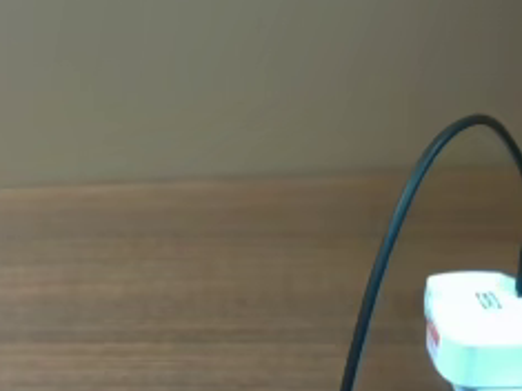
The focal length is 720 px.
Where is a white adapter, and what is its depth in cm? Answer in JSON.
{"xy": [509, 341], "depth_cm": 31.6}
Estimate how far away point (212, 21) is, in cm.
57.5
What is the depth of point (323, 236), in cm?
51.2
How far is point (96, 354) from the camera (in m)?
0.412
